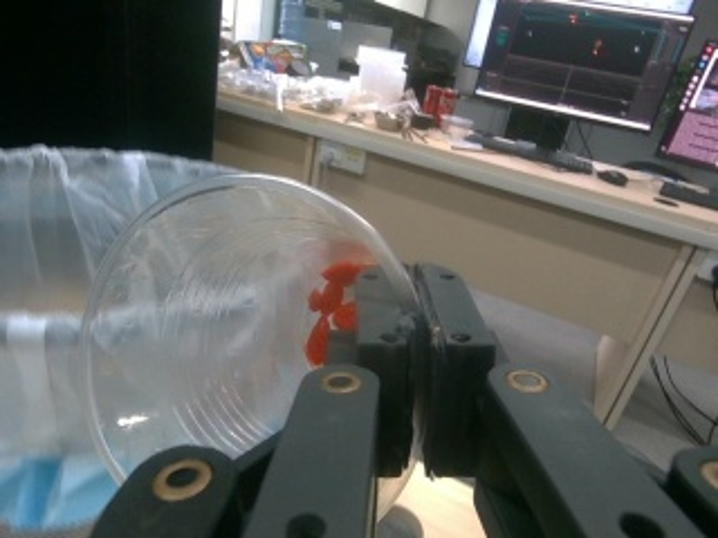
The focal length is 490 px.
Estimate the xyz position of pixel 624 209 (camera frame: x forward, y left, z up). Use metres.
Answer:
(1.297, -0.710, 0.159)

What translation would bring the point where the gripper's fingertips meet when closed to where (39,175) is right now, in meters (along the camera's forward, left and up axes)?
(0.210, 0.222, 0.069)

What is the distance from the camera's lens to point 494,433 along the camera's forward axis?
67 mm

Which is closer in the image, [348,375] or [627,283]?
[348,375]

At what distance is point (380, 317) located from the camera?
8.8 cm

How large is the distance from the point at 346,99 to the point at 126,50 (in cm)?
86.2

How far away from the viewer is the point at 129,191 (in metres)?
0.353

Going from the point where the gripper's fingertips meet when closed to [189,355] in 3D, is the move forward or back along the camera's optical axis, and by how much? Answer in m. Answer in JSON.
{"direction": "forward", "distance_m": 0.054}

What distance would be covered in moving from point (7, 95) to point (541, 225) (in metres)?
1.378

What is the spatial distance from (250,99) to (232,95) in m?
0.076

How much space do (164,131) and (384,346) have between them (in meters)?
1.336

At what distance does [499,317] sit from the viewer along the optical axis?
6.834 feet

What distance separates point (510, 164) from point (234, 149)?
3.273 ft

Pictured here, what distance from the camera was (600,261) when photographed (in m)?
1.386

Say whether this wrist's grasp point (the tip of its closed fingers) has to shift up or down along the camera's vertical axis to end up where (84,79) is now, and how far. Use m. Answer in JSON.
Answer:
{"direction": "up", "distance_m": 0.439}

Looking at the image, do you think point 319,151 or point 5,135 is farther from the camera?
point 319,151

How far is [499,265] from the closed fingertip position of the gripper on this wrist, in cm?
147.7

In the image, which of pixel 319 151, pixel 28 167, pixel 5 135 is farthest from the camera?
pixel 319 151

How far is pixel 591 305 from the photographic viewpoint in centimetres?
144.2

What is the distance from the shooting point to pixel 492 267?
5.046 ft

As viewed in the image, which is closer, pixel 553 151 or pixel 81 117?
pixel 81 117

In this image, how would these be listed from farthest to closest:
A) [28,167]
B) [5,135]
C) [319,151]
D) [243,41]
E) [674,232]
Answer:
[243,41] → [319,151] → [674,232] → [5,135] → [28,167]

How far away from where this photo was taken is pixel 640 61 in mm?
1505

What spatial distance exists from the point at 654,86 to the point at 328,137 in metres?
1.035

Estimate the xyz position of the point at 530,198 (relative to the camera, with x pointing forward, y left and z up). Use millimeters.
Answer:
(1410, -497, 205)

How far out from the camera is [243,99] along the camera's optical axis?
67.43 inches

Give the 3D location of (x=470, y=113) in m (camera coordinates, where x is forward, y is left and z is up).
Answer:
(1.817, -0.415, 0.582)
